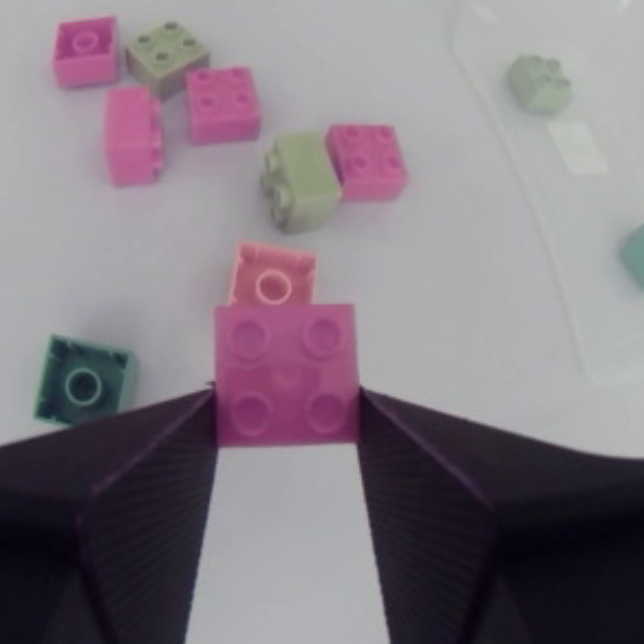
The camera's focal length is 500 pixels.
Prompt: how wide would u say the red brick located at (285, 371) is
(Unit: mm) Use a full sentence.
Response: The true width of the red brick located at (285, 371) is 29 mm.

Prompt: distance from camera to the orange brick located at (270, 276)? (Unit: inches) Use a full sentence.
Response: From the lens, the orange brick located at (270, 276) is about 7.4 in away.

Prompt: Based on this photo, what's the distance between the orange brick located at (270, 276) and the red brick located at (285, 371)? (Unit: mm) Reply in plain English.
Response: Straight-line distance, the orange brick located at (270, 276) to the red brick located at (285, 371): 92 mm.

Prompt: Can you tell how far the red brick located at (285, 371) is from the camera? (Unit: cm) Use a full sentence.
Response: Relative to the camera, the red brick located at (285, 371) sits at a depth of 9.9 cm.

